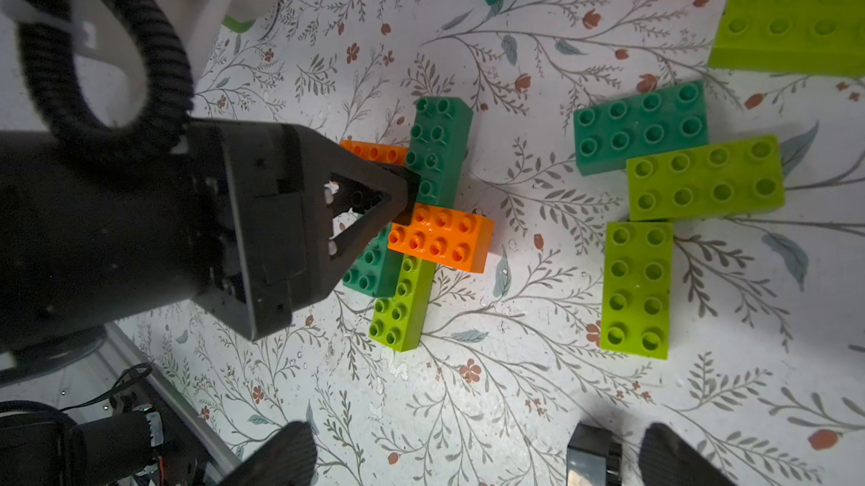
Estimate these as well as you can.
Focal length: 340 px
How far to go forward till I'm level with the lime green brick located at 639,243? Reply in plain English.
In the pointing direction, the distance still to close between the jaws and the lime green brick located at 639,243 is 97 millimetres.

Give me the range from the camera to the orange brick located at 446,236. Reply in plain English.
Along the camera's viewing axis, the orange brick located at 446,236 is 210 millimetres out.

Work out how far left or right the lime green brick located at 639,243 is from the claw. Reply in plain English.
The lateral offset of the lime green brick located at 639,243 from the gripper fingertips is 82 millimetres right.

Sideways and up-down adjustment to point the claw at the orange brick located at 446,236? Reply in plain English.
Pointing the fingers straight at the orange brick located at 446,236 calls for a shift of 21 millimetres left and 1 millimetre up.

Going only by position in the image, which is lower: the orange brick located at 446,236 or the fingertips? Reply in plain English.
In the image, the fingertips appear lower than the orange brick located at 446,236.

